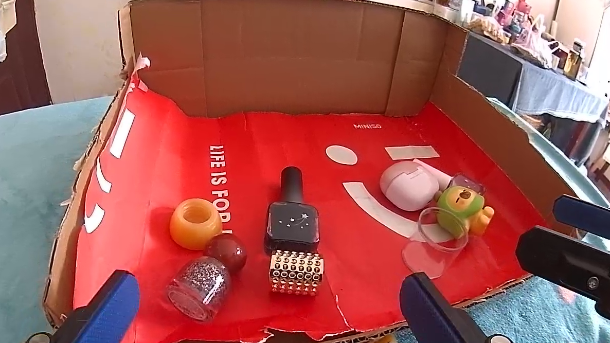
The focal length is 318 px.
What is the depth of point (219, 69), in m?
0.305
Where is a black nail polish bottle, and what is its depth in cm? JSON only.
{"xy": [292, 218], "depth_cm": 20.4}
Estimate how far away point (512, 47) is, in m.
0.961
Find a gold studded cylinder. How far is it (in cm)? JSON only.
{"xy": [297, 273], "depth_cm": 17.1}
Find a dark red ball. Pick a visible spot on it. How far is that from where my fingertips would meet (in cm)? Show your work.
Where the fingertips would meet: at (267, 266), depth: about 13.1 cm
Dark red ball: at (227, 253), depth: about 18.1 cm
Forward = object depth - fingertip depth = 18.1 - 13.1 = 5.0 cm
Right of the fingertips: about -2.3 cm
Down from the fingertips: about 0.6 cm
Straight-line distance = sqrt(forward^2 + right^2 + down^2) = sqrt(5.0^2 + (-2.3)^2 + 0.6^2) = 5.5 cm
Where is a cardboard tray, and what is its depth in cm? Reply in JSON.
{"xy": [270, 60], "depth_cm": 30.8}
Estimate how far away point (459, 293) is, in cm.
18.4
